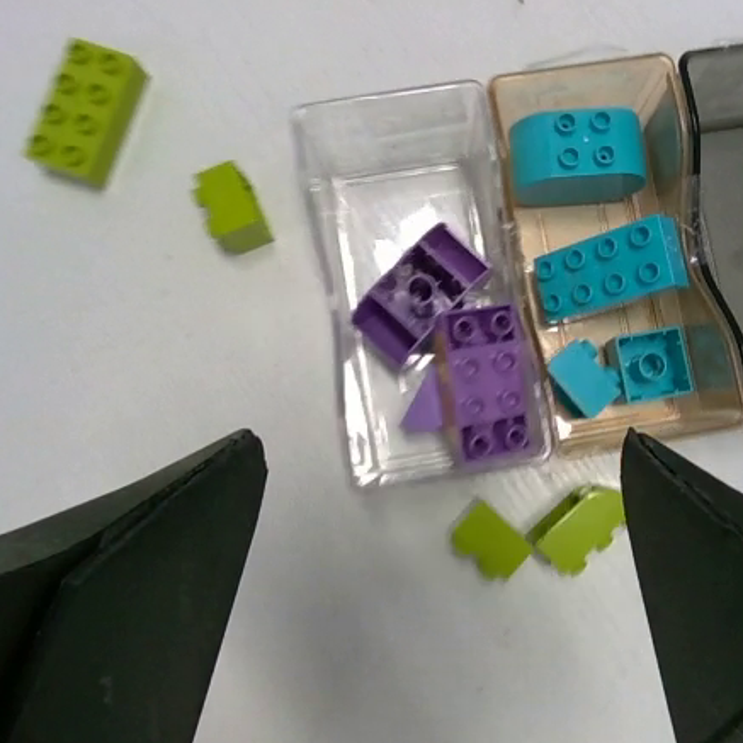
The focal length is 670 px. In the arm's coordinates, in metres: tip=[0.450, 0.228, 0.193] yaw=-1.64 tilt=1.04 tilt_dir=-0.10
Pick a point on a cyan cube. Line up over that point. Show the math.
Cyan cube: at (629, 262)
Where the gripper would land: (436, 461)
Error right in the picture ≈ 0.081 m
Error up in the picture ≈ 0.085 m
Picture right, in the arm's axes = (cos(yaw), sin(yaw)) = (cos(-1.64), sin(-1.64)) = (-0.069, -0.998)
Picture up, in the arm's axes = (-sin(yaw), cos(yaw)) = (0.998, -0.069)
Move = error right · picture right + error up · picture up = 0.081 · (-0.069, -0.998) + 0.085 · (0.998, -0.069) = (0.079, -0.087) m
Target = tip + move = (0.450, 0.228) + (0.079, -0.087) = (0.529, 0.141) m
Length of the move = √(0.079² + (-0.087)²) = 0.118 m
Lined up already (within 0.02 m)? 0.118 ≥ 0.02, so no
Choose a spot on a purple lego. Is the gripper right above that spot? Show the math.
Purple lego: at (437, 271)
Where the gripper would land: (436, 461)
Error right in the picture ≈ -0.002 m
Error up in the picture ≈ 0.080 m
Picture right, in the arm's axes = (cos(yaw), sin(yaw)) = (cos(-1.64), sin(-1.64)) = (-0.069, -0.998)
Picture up, in the arm's axes = (-sin(yaw), cos(yaw)) = (0.998, -0.069)
Move = error right · picture right + error up · picture up = -0.002 · (-0.069, -0.998) + 0.080 · (0.998, -0.069) = (0.080, -0.004) m
Target = tip + move = (0.450, 0.228) + (0.080, -0.004) = (0.530, 0.224) m
Length of the move = √(0.080² + (-0.004)²) = 0.080 m
Lined up (within 0.02 m)? 0.080 ≥ 0.02, so no
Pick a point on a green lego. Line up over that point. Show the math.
Green lego: at (97, 90)
Where the gripper would land: (436, 461)
Error right in the picture ≈ -0.165 m
Error up in the picture ≈ 0.173 m
Picture right, in the arm's axes = (cos(yaw), sin(yaw)) = (cos(-1.64), sin(-1.64)) = (-0.069, -0.998)
Picture up, in the arm's axes = (-sin(yaw), cos(yaw)) = (0.998, -0.069)
Move = error right · picture right + error up · picture up = -0.165 · (-0.069, -0.998) + 0.173 · (0.998, -0.069) = (0.184, 0.153) m
Target = tip + move = (0.450, 0.228) + (0.184, 0.153) = (0.634, 0.381) m
Length of the move = √(0.184² + 0.153²) = 0.239 m
Lined up already (within 0.02 m)? 0.239 ≥ 0.02, so no
